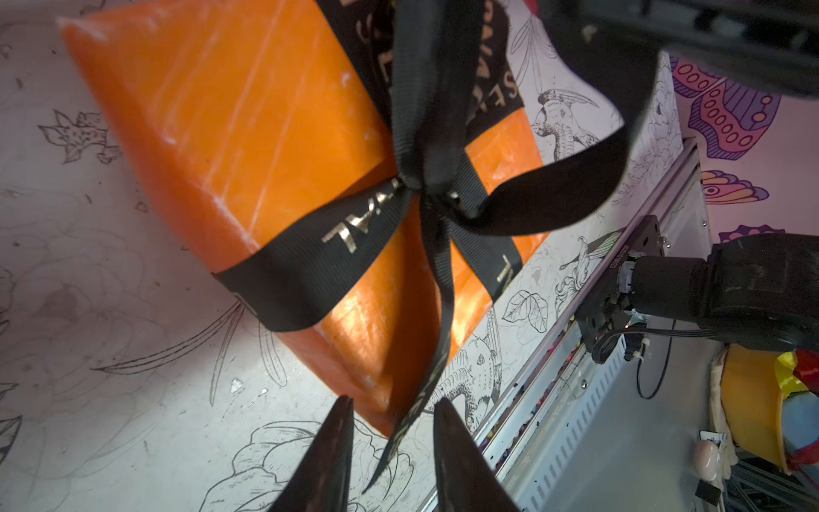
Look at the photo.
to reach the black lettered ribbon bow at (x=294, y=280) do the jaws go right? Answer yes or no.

no

